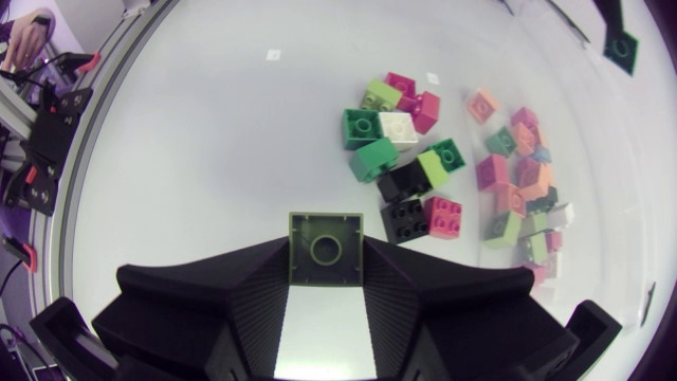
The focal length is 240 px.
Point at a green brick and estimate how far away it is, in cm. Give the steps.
Location: (374, 158)
Edge pixels: (366, 145), (381, 173)
Size in the image = sqrt((381 - 366)**2 + (173 - 145)**2) = 32 px
Real size ~ 2.5 cm
Depth = focal length * real size / size in the image = 240 * 2.5 / 32 = 18.8 cm
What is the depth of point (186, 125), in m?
0.208
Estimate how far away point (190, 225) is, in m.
0.179
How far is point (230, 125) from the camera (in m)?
0.213
